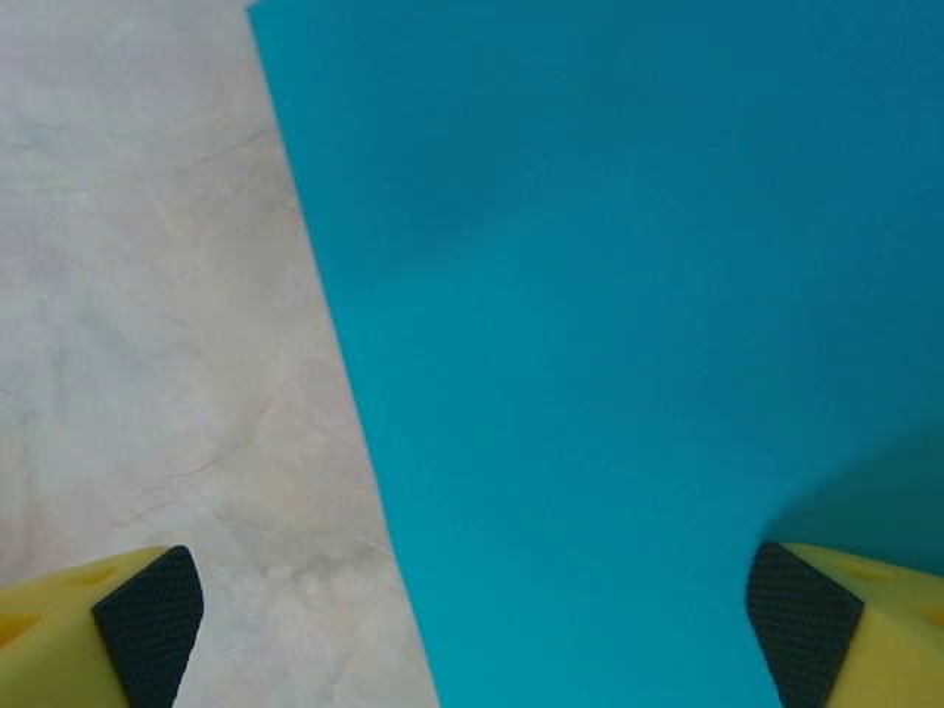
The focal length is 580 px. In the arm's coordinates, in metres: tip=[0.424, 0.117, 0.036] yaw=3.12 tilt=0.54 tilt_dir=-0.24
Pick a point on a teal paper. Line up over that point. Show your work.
Teal paper: at (627, 239)
Where the gripper would land: (535, 501)
Error right in the image: about 0.014 m
Error up in the image: about 0.051 m
Image right, in the arm's axes = (cos(yaw), sin(yaw)) = (cos(3.12), sin(3.12)) = (-1.000, 0.022)
Image up, in the arm's axes = (-sin(yaw), cos(yaw)) = (-0.022, -1.000)
Move = error right * image right + error up * image up = 0.014 * (-1.000, 0.022) + 0.051 * (-0.022, -1.000) = (-0.015, -0.051) m
Goal = tip + move = (0.424, 0.117) + (-0.015, -0.051) = (0.409, 0.066) m
Length of the move = sqrt((-0.015)^2 + (-0.051)^2) = 0.053 m
Lined up to begin with (within 0.02 m)? 0.053 >= 0.02, so no
